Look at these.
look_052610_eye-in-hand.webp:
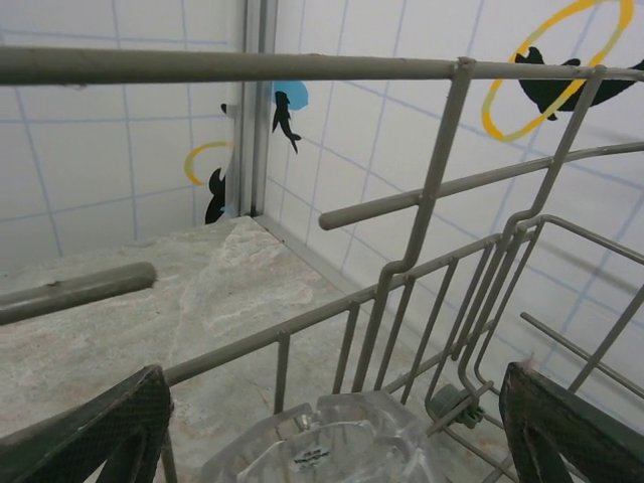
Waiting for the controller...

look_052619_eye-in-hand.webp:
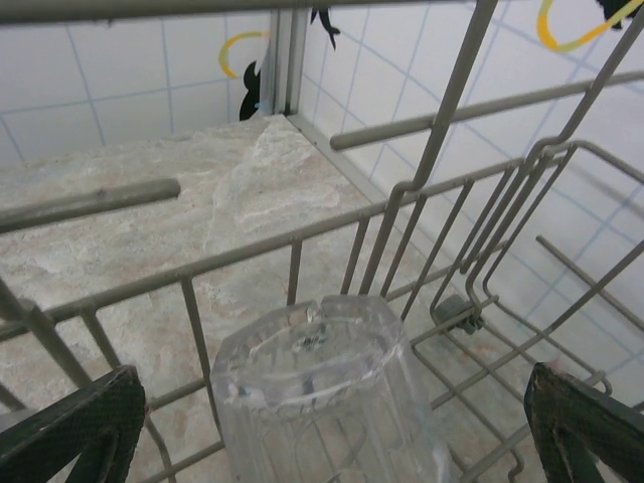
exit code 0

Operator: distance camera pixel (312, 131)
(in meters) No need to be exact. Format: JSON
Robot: {"answer_m": 0.53}
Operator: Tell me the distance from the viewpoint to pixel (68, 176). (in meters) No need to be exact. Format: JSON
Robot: {"answer_m": 0.38}
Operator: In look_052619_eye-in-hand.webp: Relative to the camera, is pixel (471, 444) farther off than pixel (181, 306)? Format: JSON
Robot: {"answer": false}
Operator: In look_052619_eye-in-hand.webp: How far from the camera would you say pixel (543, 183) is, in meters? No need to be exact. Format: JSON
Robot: {"answer_m": 0.29}
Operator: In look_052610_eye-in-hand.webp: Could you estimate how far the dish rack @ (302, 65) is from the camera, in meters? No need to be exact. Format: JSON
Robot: {"answer_m": 0.08}
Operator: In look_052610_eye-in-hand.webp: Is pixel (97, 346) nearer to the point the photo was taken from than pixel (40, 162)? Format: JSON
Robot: {"answer": true}
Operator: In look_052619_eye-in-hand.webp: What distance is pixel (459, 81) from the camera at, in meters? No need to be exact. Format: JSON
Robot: {"answer_m": 0.11}
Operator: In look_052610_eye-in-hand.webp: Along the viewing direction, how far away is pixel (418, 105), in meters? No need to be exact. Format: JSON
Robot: {"answer_m": 0.34}
